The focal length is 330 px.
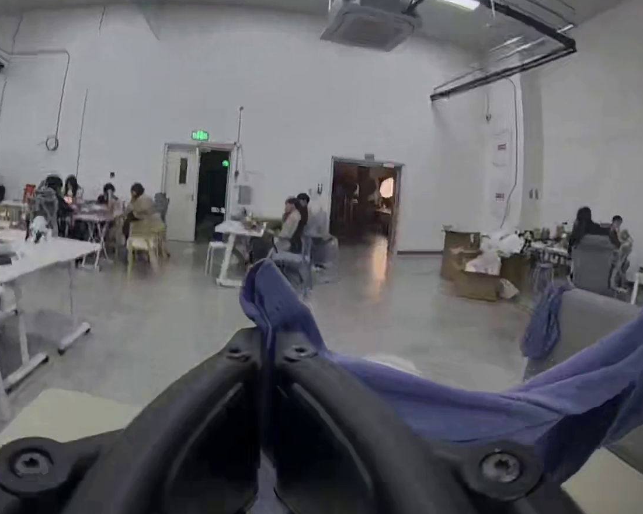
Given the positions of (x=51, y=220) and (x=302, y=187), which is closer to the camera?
(x=51, y=220)

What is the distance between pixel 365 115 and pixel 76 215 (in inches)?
231.47

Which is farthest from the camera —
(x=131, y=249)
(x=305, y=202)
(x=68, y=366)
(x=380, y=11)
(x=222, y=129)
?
(x=222, y=129)

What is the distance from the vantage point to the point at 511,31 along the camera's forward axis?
18.060 feet

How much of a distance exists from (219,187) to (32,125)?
183.88 inches

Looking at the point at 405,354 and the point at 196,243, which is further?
the point at 196,243

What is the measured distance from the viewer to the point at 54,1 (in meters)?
4.067

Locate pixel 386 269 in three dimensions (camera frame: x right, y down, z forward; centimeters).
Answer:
(120.3, 24.8, 613.4)

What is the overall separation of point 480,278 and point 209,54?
21.219ft

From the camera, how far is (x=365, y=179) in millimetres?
7280

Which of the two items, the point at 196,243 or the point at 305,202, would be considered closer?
the point at 305,202

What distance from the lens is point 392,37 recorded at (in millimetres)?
3405

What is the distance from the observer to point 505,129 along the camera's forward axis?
22.577 ft

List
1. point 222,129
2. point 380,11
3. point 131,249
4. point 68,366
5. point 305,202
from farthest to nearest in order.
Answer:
1. point 222,129
2. point 305,202
3. point 131,249
4. point 380,11
5. point 68,366

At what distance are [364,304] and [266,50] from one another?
5.441m

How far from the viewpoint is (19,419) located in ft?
2.324

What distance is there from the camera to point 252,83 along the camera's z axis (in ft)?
19.759

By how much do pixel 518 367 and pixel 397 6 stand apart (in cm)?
376.9

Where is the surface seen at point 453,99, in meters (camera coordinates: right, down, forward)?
(3.352, -3.611, 7.127)

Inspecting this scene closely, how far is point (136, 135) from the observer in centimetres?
567.8

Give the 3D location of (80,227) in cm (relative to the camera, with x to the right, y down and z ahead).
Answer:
(-352.8, -28.0, 405.0)

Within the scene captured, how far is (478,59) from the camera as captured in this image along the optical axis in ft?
22.980

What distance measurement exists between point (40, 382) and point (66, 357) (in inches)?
14.77
